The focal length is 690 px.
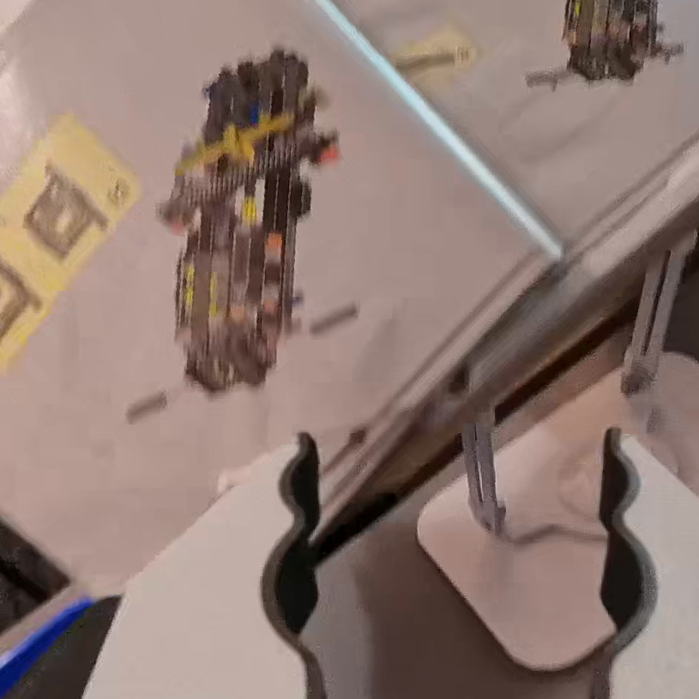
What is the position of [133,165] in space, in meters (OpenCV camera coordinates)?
(-0.071, -0.057, 0.281)

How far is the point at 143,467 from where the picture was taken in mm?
268

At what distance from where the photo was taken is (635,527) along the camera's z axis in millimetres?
94

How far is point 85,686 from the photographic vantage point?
0.251ft

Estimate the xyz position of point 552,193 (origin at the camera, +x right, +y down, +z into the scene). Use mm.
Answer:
(87, -59, 299)

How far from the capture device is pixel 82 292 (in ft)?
0.916

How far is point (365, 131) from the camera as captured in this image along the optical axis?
271mm

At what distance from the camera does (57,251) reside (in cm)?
28.3

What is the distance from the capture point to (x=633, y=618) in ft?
0.276

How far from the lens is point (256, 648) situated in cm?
7.9

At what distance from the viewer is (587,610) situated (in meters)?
0.337
